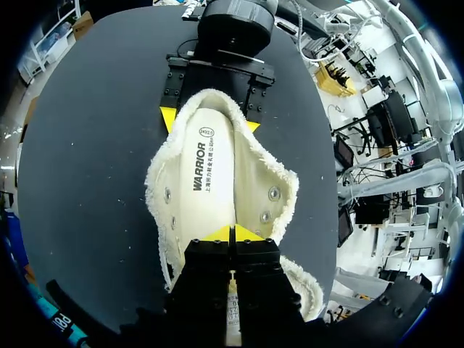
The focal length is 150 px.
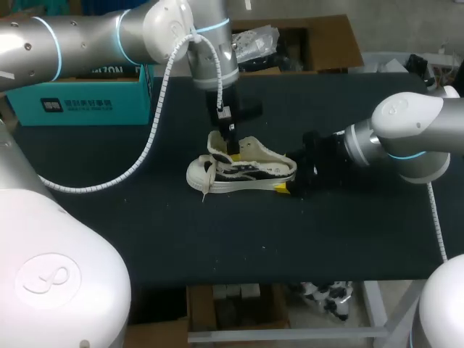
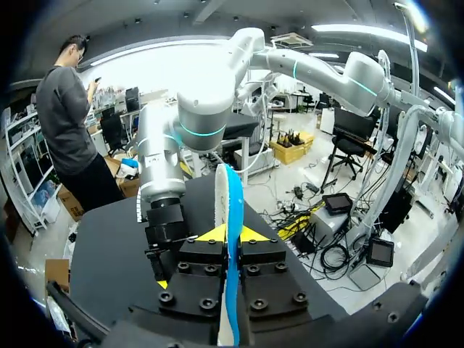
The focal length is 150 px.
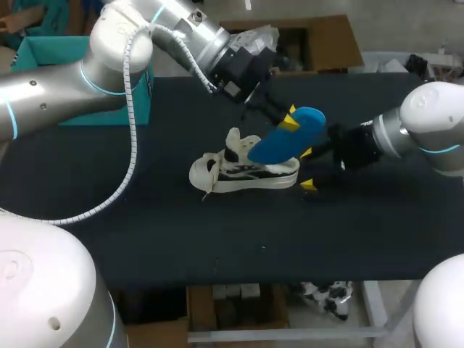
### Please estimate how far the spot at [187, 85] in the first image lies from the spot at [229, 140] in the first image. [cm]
Approximately 11.1 centimeters

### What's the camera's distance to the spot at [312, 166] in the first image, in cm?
Approximately 24.0 centimeters

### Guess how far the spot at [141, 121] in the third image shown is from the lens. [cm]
Approximately 30.2 centimeters

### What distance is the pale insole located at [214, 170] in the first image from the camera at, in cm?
Approximately 16.2 centimeters

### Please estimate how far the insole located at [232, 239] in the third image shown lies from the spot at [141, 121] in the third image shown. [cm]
Approximately 34.0 centimeters

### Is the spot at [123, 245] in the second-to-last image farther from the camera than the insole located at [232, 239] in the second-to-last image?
Yes

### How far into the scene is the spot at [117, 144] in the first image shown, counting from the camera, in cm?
Approximately 14.9 centimeters

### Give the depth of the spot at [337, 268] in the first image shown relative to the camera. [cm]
Approximately 117.0 centimeters

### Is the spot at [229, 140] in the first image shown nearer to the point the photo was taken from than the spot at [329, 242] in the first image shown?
Yes

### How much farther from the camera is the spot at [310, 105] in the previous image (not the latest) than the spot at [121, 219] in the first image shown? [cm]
564.6 centimeters

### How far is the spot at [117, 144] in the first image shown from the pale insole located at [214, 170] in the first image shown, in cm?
Approximately 12.9 centimeters

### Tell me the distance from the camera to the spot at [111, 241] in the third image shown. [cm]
Approximately 33.3 centimeters

